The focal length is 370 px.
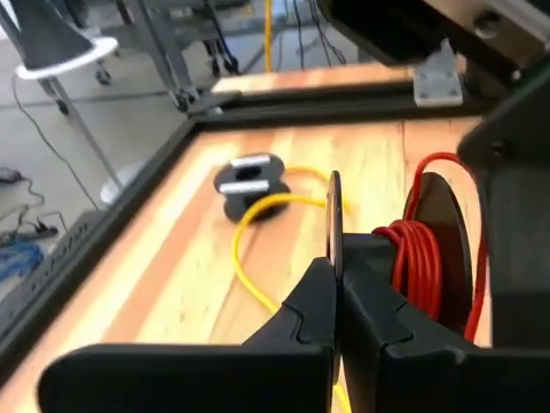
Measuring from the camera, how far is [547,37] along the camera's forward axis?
0.254 ft

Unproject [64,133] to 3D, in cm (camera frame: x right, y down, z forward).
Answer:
(-143.8, -50.0, 264.2)

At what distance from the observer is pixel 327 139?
42.9 centimetres

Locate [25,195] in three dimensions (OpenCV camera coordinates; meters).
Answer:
(-1.342, -0.059, 2.086)

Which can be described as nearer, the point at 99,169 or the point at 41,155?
the point at 99,169

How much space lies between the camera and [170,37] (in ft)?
7.439

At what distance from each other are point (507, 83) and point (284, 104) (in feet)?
1.370

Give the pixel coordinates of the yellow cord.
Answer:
(237, 248)

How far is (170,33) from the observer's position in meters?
2.257

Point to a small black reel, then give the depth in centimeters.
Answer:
(434, 230), 11.7 centimeters

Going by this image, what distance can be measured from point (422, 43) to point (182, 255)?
0.904 feet

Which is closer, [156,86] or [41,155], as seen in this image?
[41,155]

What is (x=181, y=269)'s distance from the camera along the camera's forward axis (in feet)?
1.058

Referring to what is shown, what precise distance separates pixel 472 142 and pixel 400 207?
23.2cm

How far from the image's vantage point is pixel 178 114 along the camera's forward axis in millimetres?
2493

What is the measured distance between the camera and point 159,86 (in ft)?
9.648

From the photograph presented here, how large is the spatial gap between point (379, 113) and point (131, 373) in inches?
17.02

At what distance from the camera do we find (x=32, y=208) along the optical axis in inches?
77.01

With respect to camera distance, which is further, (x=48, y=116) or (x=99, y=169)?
(x=48, y=116)
